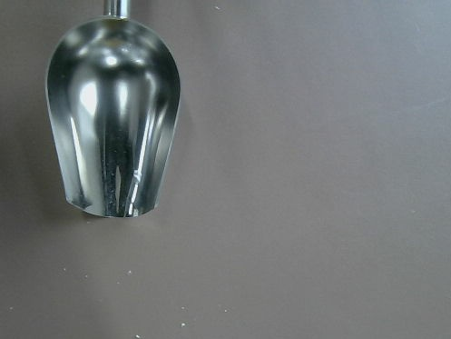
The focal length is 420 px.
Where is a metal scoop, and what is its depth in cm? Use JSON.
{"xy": [113, 76], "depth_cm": 31.4}
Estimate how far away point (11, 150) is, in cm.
34.1
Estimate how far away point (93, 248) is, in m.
0.351
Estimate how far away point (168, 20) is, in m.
0.345
